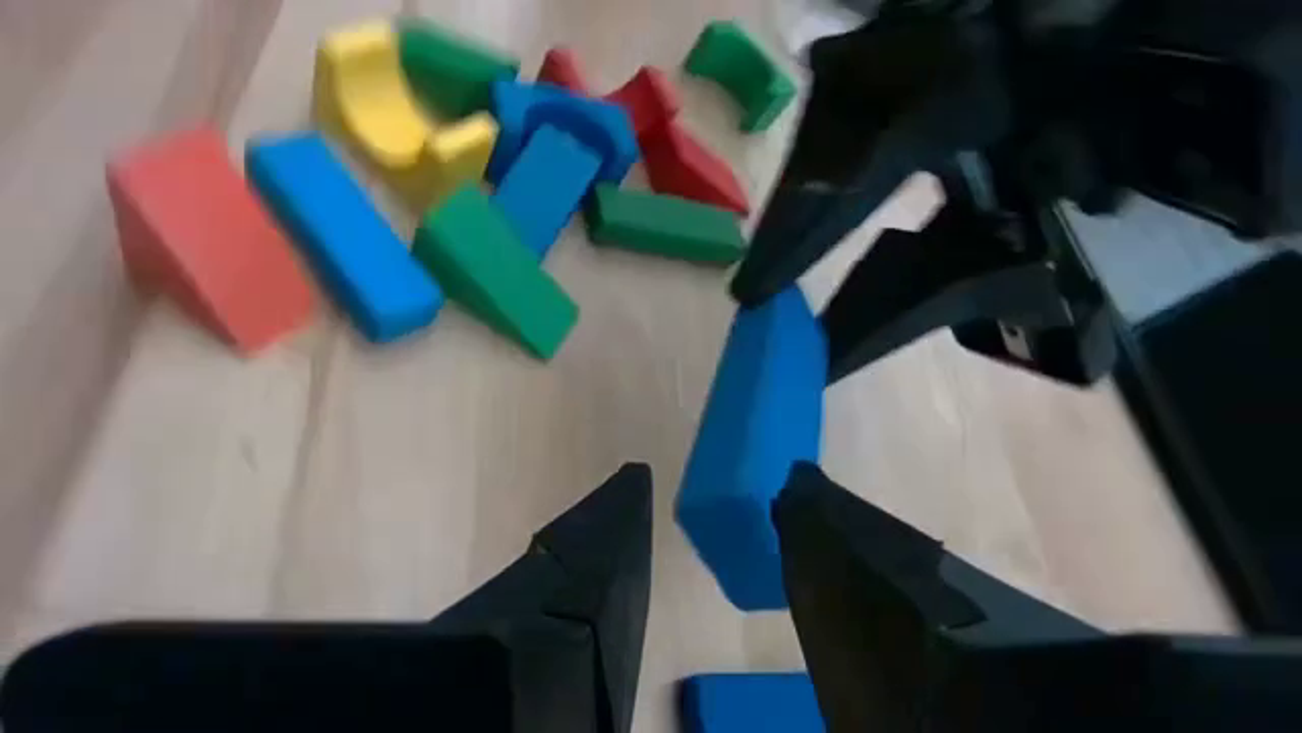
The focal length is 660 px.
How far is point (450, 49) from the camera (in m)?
0.27
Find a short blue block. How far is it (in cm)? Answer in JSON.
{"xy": [531, 104], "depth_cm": 26.1}
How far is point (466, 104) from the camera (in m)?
0.27
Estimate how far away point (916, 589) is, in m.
0.06
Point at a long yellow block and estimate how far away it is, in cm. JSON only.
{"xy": [428, 153], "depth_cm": 22.8}
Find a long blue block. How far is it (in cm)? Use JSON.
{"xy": [544, 186], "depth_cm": 26.1}
